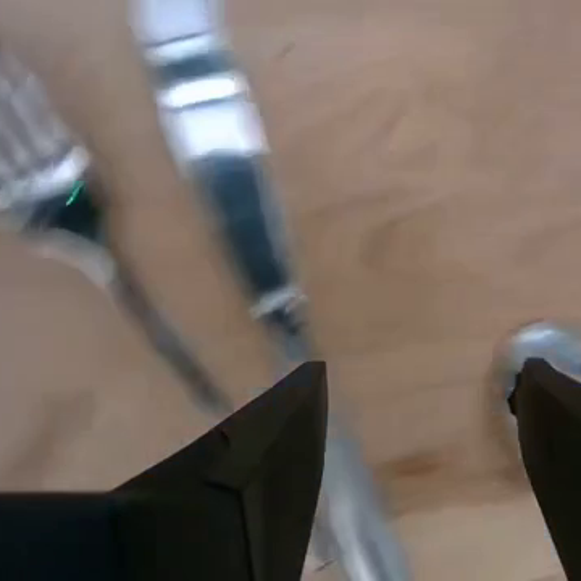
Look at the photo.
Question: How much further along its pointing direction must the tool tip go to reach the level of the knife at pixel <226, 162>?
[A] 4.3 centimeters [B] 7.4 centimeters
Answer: [A]

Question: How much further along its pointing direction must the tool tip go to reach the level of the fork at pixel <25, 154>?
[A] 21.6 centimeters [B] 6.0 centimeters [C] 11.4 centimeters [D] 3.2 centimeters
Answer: [D]

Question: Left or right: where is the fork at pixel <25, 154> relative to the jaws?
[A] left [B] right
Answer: [A]

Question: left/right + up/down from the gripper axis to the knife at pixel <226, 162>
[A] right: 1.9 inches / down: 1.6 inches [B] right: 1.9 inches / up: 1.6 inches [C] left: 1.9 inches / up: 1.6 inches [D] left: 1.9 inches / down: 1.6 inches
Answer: [C]

